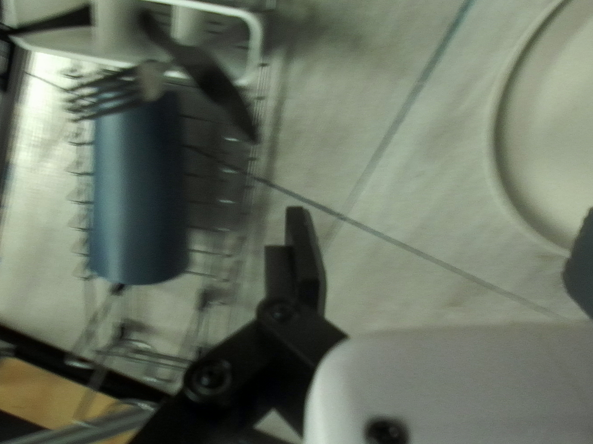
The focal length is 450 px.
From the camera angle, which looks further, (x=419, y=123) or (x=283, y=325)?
(x=419, y=123)

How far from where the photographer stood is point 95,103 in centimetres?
24.2

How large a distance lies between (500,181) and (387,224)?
10.0 cm

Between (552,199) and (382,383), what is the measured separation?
0.399 metres

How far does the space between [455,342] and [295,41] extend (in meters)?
0.329

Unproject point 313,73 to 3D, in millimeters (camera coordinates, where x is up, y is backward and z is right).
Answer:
(122, -379, 13)

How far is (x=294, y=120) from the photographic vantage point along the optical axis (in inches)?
15.62

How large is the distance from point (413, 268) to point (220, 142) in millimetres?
220

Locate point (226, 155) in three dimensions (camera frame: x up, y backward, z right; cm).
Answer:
(6.0, -41.1, -6.3)

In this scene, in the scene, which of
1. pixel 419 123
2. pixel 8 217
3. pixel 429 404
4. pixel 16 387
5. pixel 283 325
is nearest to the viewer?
pixel 429 404

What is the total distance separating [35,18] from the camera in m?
0.276

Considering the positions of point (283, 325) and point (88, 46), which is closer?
point (283, 325)

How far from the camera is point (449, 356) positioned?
0.269 feet

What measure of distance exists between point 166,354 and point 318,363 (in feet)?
1.565

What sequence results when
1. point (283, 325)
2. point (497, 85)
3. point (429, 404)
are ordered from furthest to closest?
point (497, 85) > point (283, 325) > point (429, 404)

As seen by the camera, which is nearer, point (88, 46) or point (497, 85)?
point (88, 46)

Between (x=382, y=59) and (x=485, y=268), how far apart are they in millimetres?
220

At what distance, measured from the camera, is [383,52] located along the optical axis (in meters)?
0.370

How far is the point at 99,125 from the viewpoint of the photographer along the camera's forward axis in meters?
0.324

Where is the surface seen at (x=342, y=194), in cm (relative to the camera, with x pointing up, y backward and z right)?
(2.6, -42.5, 4.1)

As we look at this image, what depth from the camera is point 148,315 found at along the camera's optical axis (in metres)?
0.498

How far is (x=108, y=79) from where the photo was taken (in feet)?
0.798

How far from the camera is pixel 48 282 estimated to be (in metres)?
0.485
